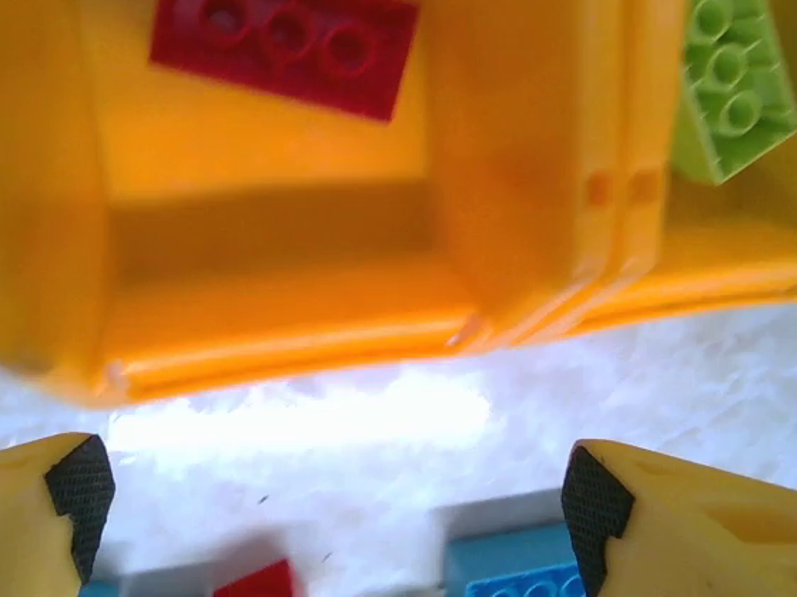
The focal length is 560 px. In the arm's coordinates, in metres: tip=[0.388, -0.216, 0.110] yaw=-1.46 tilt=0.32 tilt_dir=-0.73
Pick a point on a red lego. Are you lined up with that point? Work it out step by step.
Red lego: at (247, 19)
Spot straight below the gripper: (287, 348)
Gap right in the picture ≈ -0.006 m
Gap up in the picture ≈ 0.081 m
Picture right, in the arm's axes = (cos(yaw), sin(yaw)) = (cos(-1.46), sin(-1.46)) = (0.111, -0.994)
Picture up, in the arm's axes = (-sin(yaw), cos(yaw)) = (0.994, 0.111)
Move = gap right × picture right + gap up × picture up = -0.006 × (0.111, -0.994) + 0.081 × (0.994, 0.111) = (0.080, 0.015) m
Goal = tip + move = (0.388, -0.216) + (0.080, 0.015) = (0.468, -0.201) m
Distance to move = √(0.080² + 0.015²) = 0.081 m
Lined up (within 0.02 m)? 0.081 ≥ 0.02, so no
